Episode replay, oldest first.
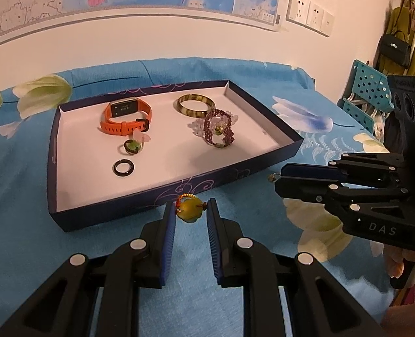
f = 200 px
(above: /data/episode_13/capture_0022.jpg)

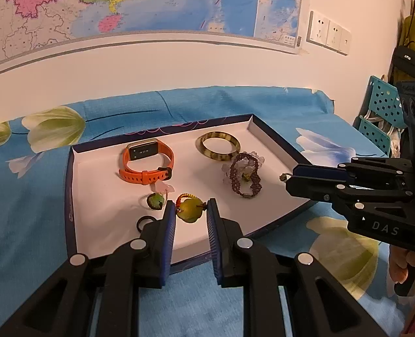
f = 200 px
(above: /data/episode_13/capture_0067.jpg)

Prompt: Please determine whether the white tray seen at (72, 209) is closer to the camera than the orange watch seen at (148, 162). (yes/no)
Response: Yes.

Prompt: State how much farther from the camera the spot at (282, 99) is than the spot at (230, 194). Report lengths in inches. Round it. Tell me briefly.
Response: About 8 in further away.

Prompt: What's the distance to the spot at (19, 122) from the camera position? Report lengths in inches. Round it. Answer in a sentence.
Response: It's 9 in away.

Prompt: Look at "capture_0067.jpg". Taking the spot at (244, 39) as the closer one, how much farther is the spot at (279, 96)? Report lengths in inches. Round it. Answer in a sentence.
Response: It's 4 in deeper.

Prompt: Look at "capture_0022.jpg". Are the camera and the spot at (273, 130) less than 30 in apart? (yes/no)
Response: Yes.

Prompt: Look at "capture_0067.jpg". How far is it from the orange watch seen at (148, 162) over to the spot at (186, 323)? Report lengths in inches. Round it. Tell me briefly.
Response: Just about 8 in.

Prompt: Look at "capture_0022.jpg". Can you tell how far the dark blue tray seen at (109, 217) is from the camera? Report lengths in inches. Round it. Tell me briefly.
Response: Estimated at 6 in.

